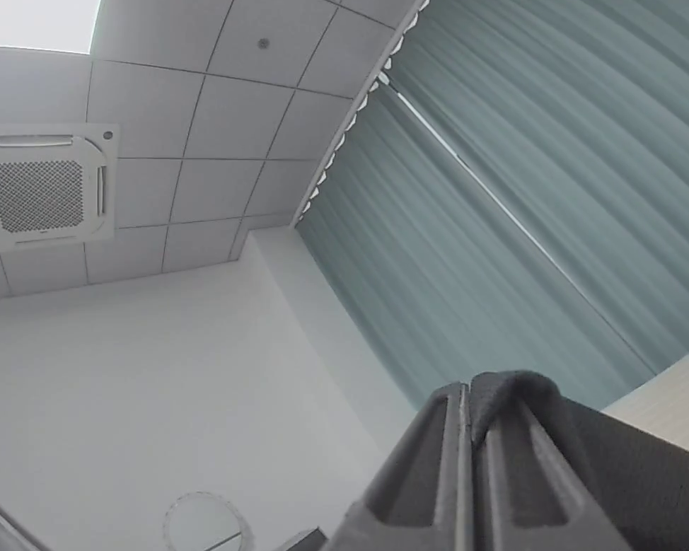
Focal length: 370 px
Report the point-to-point distance between the surface at x=372, y=181 and the surface at x=520, y=21. Report lengths in meters. Leave out the unit.

1.50

Report the point-to-point distance between the surface at x=303, y=305 and the surface at x=392, y=71. Report lengths in meters. Leave out the unit.

1.91

Report the point-to-point distance between the surface at x=317, y=448 and the surface at x=462, y=180. Report lengths in meters. Leave out the unit.

2.15

